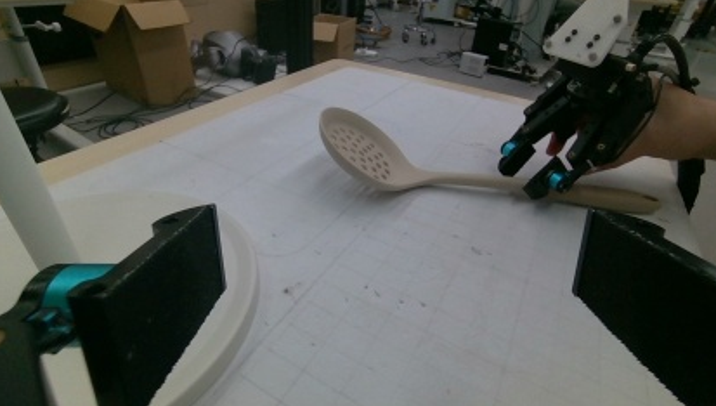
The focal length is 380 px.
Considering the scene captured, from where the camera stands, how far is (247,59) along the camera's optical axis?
2.37 meters

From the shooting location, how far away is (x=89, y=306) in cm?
5.4

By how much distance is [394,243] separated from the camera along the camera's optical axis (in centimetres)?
29.3

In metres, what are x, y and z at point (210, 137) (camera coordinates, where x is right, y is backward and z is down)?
(-0.165, -0.421, -0.073)

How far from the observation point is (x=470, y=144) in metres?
0.45

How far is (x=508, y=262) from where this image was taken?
0.933 ft

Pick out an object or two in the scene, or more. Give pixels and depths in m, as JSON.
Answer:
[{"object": "spoon", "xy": [366, 153], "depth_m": 0.349}]

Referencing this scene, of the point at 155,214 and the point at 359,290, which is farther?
the point at 155,214

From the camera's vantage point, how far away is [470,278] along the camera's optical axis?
0.27 meters

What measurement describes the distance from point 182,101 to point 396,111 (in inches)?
77.99

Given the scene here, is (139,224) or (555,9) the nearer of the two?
(139,224)

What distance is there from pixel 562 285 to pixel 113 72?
250.7 cm

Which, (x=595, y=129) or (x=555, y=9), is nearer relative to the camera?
(x=595, y=129)

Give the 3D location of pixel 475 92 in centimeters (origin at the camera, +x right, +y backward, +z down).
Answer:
(20.1, -63.7, -18.8)

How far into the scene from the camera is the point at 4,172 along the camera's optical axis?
174 millimetres

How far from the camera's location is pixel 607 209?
358mm

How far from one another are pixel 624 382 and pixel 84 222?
0.36 meters

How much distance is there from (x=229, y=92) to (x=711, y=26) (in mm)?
4941
